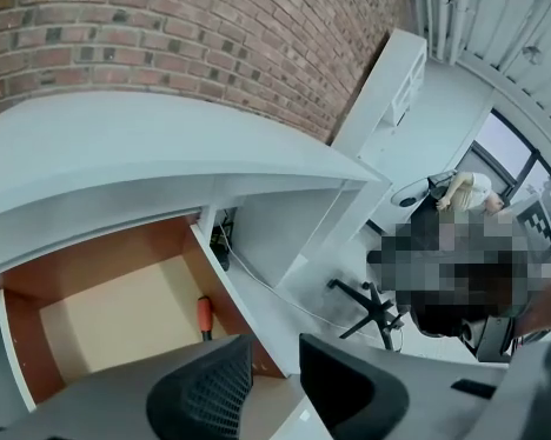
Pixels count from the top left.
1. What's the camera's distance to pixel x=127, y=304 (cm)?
Estimated at 21.7 cm.
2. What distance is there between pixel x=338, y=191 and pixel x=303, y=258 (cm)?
Close to 64.2 cm.
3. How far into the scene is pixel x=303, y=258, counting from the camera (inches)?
About 46.1 in.
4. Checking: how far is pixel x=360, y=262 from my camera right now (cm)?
Maybe 162.8 cm.
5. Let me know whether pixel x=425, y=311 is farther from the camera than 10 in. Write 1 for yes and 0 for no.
0
